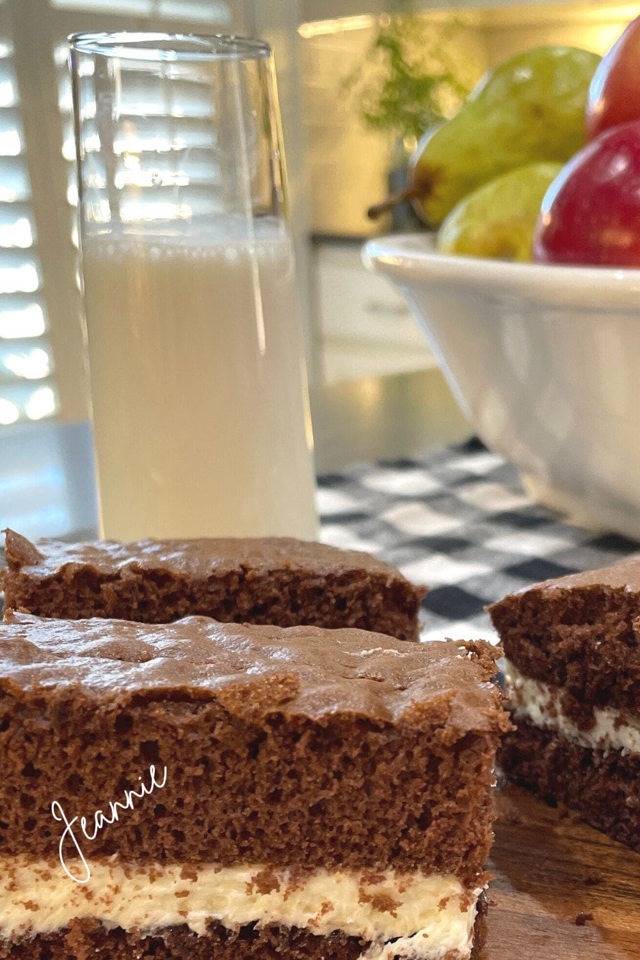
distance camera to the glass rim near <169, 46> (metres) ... 0.402
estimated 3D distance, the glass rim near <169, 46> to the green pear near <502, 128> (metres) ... 0.157
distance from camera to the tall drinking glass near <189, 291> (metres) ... 0.411
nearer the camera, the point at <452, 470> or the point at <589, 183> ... point at <589, 183>
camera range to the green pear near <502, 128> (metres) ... 0.517
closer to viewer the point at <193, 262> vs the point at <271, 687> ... point at <271, 687>
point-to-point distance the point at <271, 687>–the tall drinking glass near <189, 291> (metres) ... 0.138
